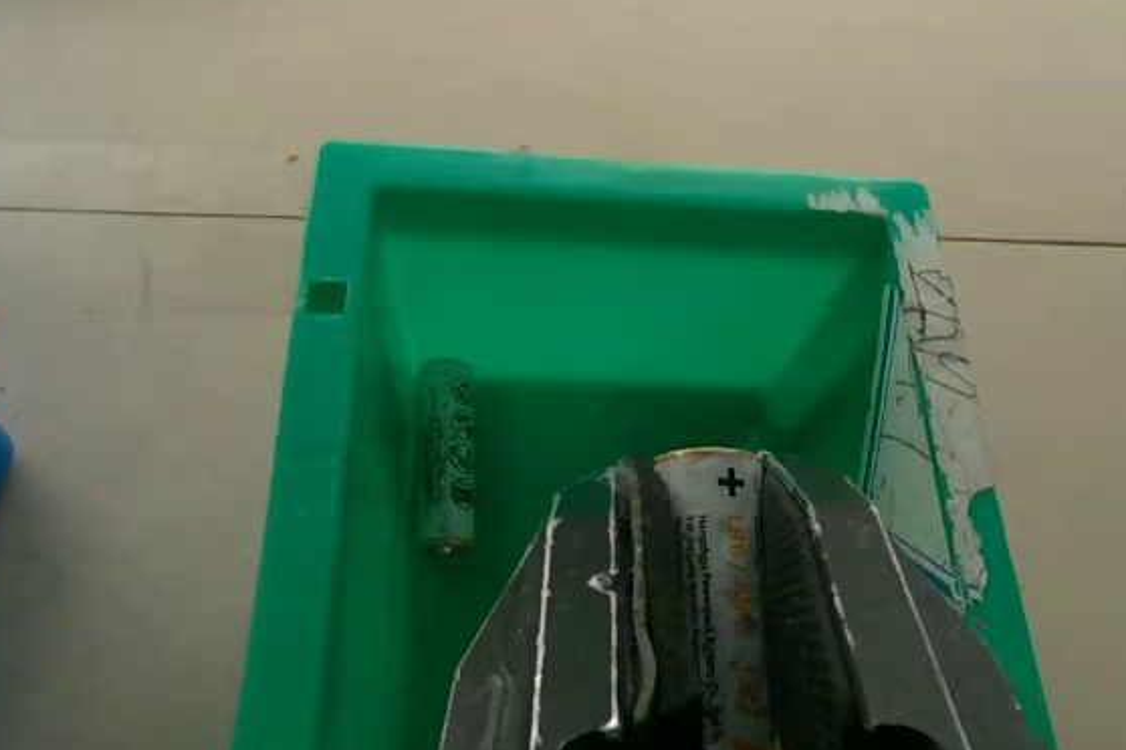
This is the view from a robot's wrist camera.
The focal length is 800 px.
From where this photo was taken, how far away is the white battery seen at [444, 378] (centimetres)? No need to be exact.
17 cm
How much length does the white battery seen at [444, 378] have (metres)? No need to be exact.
0.04 m
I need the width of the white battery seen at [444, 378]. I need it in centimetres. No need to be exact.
1 cm
